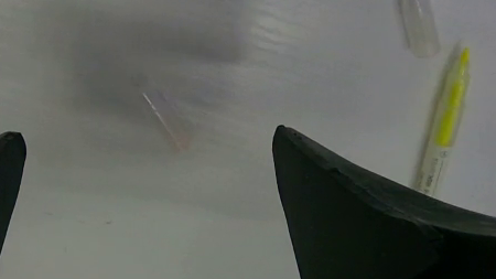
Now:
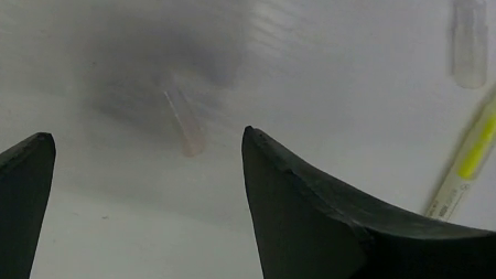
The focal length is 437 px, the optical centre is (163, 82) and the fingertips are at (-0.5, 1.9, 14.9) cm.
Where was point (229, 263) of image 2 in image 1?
[237, 259]
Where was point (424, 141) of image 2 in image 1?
[397, 114]
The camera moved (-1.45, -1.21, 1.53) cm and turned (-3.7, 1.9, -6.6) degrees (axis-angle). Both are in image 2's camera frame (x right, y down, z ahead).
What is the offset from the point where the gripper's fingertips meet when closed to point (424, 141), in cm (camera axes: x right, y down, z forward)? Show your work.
Same point in image 1: (397, 114)
Lens distortion: small
With the camera's turn undone = (397, 114) rotated by (3.7, -1.9, 6.6) degrees = (374, 111)
Parallax in x = 374 - 424 = -50 px
Pixels from centre = 374 - 163 = 211 px
Depth = (focal length * move right - pixels from centre * move ahead) / parallax = (437 * (-1.45) - 211 * 1.53) / (-50) = (-633.65 - 322.83) / (-50) = -956.48 / (-50) = 19.1 cm
Right of the camera ~ 11.6 cm
Down from the camera ~ 2.6 cm
From the fingertips = (right, down, depth) - fingertips = (11.6, 2.6, 19.1) - (-0.5, 1.9, 14.9) = (12.1, 0.7, 4.2) cm
If I closed now, would that point be between the fingertips? no
